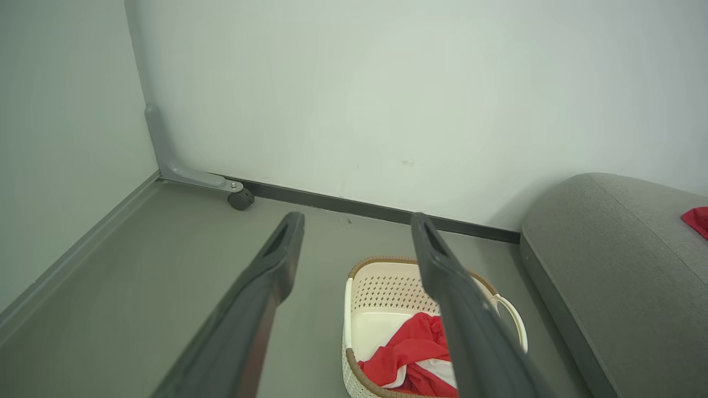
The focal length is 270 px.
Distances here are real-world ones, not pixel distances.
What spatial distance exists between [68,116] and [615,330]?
1.04 meters

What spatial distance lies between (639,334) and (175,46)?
3.458 feet

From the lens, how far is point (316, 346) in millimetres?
519

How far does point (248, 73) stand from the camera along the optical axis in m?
0.59

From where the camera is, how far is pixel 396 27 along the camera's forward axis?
52.5cm

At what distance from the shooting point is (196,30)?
1.771 ft

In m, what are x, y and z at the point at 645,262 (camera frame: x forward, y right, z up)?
(0.453, 0.522, -0.091)

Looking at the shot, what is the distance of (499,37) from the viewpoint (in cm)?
52.4

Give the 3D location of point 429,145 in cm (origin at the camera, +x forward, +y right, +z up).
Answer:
(67.9, 19.0, 16.8)

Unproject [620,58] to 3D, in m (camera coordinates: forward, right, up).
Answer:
(0.525, 0.557, 0.320)

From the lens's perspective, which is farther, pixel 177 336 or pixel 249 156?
pixel 249 156

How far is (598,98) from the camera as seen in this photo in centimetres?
58.0

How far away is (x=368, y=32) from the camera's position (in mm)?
533

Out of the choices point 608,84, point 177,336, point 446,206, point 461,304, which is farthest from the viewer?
point 446,206

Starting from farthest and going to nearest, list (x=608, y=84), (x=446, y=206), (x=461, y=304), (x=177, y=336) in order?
(x=446, y=206) → (x=608, y=84) → (x=177, y=336) → (x=461, y=304)

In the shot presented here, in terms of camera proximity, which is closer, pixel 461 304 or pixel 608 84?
pixel 461 304

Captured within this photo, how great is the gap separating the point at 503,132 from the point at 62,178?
90.0 centimetres

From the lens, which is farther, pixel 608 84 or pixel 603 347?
pixel 608 84

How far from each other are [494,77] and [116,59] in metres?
0.77

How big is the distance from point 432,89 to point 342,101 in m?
0.20

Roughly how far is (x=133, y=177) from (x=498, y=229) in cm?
100.3

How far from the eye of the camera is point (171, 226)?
65.3 centimetres

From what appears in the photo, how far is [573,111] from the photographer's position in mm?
603
